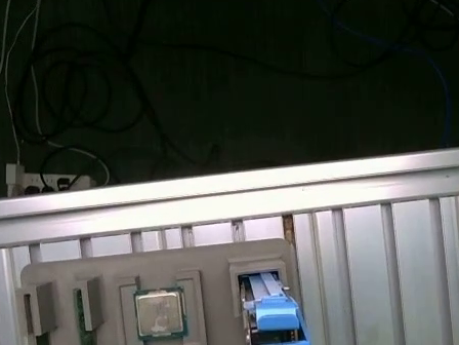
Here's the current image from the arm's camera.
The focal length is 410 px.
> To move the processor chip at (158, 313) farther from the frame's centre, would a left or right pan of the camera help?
right
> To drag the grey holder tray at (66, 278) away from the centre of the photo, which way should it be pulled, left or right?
left
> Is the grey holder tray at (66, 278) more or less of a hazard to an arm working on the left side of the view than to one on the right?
more
